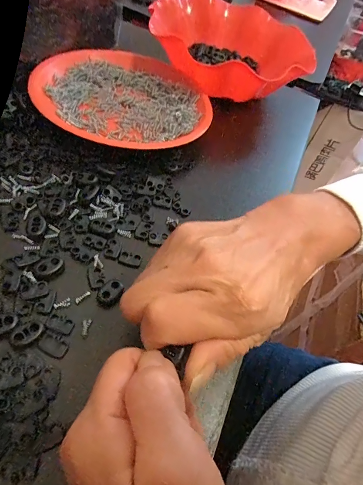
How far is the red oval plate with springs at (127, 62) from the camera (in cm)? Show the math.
Opposite edges: (28, 77), (212, 121)
Real span ≈ 21.7 cm
Span in pixels = √((212 - 28)² + (121 - 77)²) = 189 px
Focal length ≈ 320 px
Distance from the camera = focal length × real span / span in pixels = 320 × 21.7 / 189 = 36.7 cm
